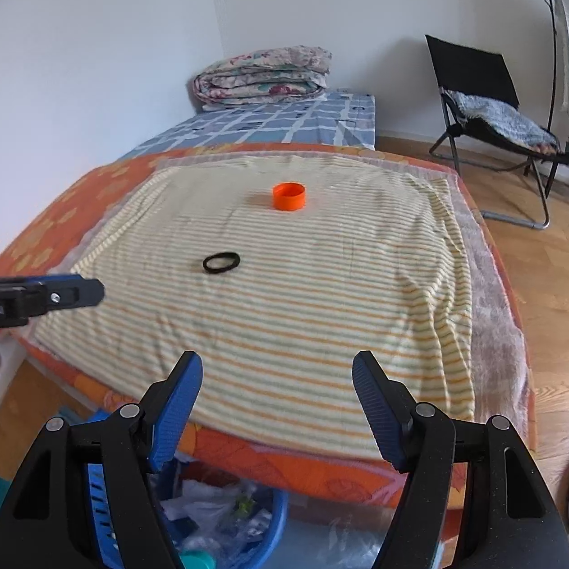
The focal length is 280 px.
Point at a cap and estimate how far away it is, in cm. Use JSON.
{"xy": [289, 196], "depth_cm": 36.1}
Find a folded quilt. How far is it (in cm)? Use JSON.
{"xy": [263, 80], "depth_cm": 115.6}
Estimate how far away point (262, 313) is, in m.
0.262
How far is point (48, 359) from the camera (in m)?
0.250
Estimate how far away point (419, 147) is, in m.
1.380
